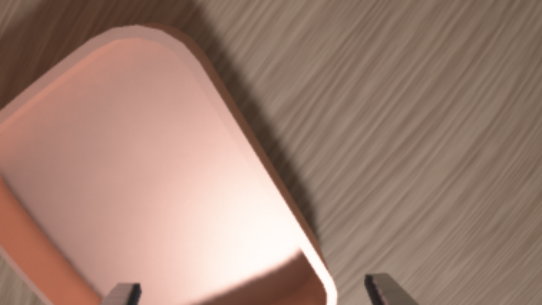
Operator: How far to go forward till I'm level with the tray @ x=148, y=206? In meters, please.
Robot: 0.122 metres.
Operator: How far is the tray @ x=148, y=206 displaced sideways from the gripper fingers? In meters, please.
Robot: 0.063 metres to the left.
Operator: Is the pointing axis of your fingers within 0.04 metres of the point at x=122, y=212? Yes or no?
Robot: No.
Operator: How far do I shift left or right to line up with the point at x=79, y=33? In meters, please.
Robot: 0.098 metres to the left.
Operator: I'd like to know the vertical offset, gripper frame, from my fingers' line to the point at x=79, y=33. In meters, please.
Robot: 0.072 metres up.
